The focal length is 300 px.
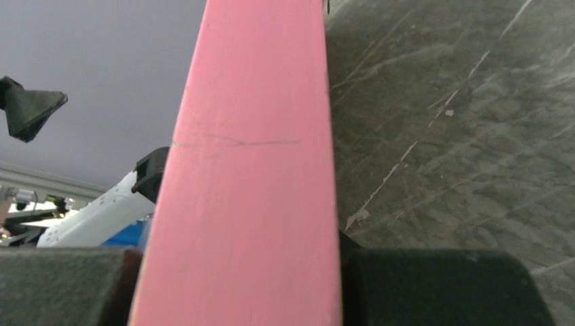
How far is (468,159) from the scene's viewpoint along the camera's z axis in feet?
0.776

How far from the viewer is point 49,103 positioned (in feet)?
1.120

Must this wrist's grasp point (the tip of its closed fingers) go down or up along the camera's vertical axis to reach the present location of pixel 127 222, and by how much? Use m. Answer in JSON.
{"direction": "down", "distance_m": 0.077}

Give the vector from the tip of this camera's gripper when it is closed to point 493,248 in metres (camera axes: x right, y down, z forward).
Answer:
(0.148, 0.043, 0.056)

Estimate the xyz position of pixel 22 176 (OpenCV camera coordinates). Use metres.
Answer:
(-0.591, 0.033, 0.634)

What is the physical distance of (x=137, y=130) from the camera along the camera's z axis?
2.282 feet

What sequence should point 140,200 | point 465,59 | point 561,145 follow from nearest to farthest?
1. point 561,145
2. point 465,59
3. point 140,200

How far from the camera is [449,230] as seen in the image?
0.752 ft

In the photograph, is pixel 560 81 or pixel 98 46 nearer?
pixel 560 81

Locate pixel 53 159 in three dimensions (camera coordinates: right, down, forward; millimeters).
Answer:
(-540, -5, 655)

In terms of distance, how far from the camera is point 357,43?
397 millimetres

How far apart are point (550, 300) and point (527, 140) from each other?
10.6cm

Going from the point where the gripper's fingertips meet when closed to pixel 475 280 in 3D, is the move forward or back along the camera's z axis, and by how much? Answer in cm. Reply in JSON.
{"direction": "back", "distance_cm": 11.8}

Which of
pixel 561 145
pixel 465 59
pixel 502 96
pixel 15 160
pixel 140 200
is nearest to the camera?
pixel 561 145

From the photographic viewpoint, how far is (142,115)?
0.682 m

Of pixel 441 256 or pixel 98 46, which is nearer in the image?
pixel 441 256

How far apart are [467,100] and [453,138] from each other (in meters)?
0.037

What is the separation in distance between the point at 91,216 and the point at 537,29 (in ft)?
1.892

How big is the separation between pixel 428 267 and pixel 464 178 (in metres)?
0.236

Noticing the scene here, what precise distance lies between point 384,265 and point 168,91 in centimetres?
73.2

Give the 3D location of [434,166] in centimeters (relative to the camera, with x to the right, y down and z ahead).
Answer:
(12.4, 0.4, 25.5)

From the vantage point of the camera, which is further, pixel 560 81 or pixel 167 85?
pixel 167 85

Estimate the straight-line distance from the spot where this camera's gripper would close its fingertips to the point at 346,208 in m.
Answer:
0.179

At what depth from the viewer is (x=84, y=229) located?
44.8 cm

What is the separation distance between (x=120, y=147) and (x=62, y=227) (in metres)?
0.283

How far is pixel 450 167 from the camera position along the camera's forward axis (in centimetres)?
24.5

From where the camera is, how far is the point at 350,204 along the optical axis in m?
0.312
